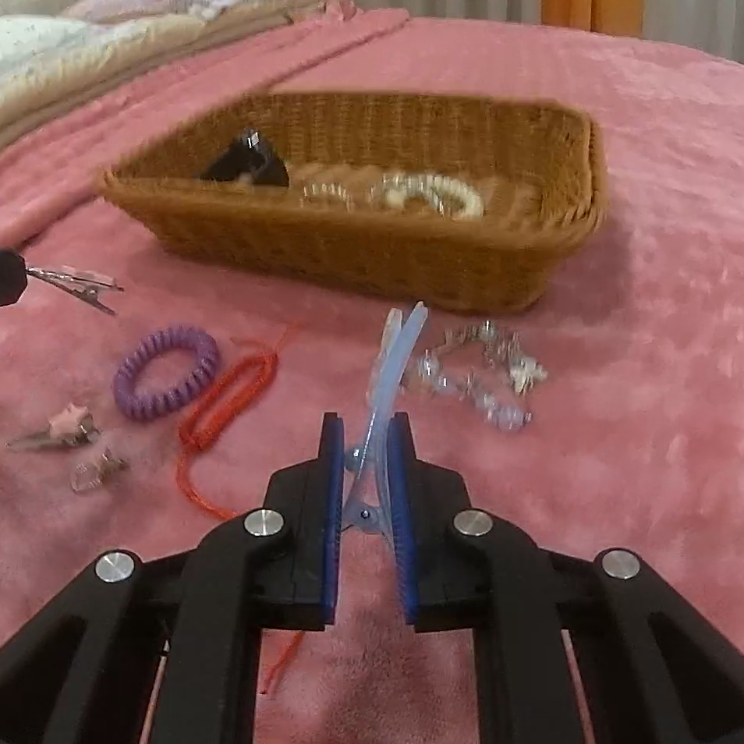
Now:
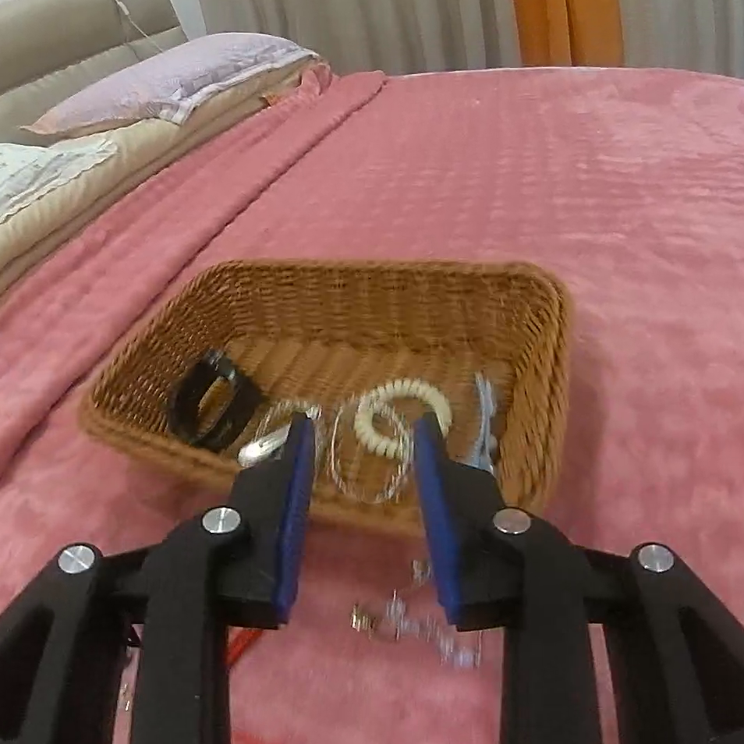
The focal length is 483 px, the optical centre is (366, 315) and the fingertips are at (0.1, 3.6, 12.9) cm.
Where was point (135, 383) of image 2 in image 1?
[157, 170]
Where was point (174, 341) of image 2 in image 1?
[200, 147]
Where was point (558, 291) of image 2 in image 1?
[589, 119]
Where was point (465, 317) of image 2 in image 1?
[494, 143]
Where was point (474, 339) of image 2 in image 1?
[501, 164]
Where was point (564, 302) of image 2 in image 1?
[594, 129]
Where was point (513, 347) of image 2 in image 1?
[539, 173]
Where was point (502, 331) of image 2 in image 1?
[529, 159]
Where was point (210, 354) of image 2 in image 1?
[246, 135]
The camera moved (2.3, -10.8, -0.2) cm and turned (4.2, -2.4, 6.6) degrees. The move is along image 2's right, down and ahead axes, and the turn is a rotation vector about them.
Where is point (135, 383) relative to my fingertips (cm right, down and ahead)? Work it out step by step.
Same point in image 1: (157, 170)
Lens distortion: too large to triangulate
Estimated depth ~ 31.0 cm
Right of the camera ~ -16.3 cm
Down from the camera ~ 4.8 cm
From the fingertips = (right, down, depth) - fingertips = (-16.3, 4.8, 31.0) - (0.1, 3.6, 12.9) = (-16.4, 1.2, 18.1) cm
Would closing now pinch that exact spot? no
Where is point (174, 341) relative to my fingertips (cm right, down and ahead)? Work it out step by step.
Same point in image 1: (200, 147)
Lens distortion: too large to triangulate
Estimated depth ~ 34.6 cm
Right of the camera ~ -14.6 cm
Down from the camera ~ 2.0 cm
From the fingertips = (right, down, depth) - fingertips = (-14.6, 2.0, 34.6) - (0.1, 3.6, 12.9) = (-14.7, -1.6, 21.7) cm
Would closing now pinch that exact spot? no
